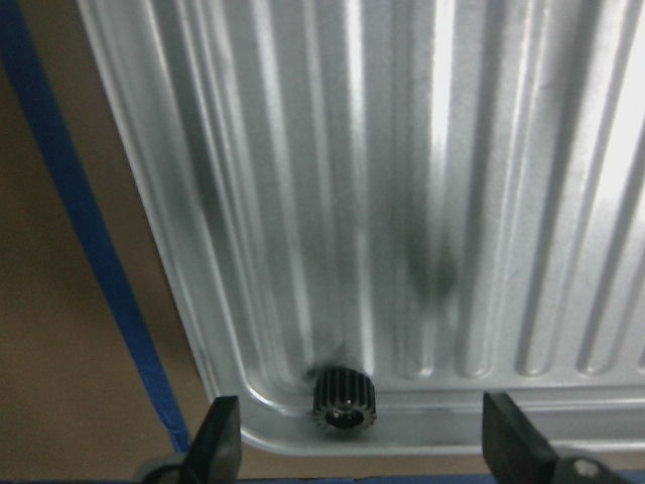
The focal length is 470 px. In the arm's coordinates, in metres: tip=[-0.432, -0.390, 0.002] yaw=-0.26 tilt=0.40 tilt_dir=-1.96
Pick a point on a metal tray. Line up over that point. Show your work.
Metal tray: at (403, 202)
Spot straight below the gripper: (359, 410)
Error right in the picture: about 0.011 m
Error up in the picture: about 0.074 m
Picture right, in the arm's axes = (cos(yaw), sin(yaw)) = (cos(-0.26), sin(-0.26)) = (0.966, -0.257)
Picture up, in the arm's axes = (-sin(yaw), cos(yaw)) = (0.257, 0.966)
Move = error right * picture right + error up * picture up = 0.011 * (0.966, -0.257) + 0.074 * (0.257, 0.966) = (0.030, 0.069) m
Target = tip + move = (-0.432, -0.390) + (0.030, 0.069) = (-0.402, -0.321) m
Length of the move = sqrt(0.030^2 + 0.069^2) = 0.075 m
Already lined up (within 0.02 m)? 0.075 >= 0.02, so no
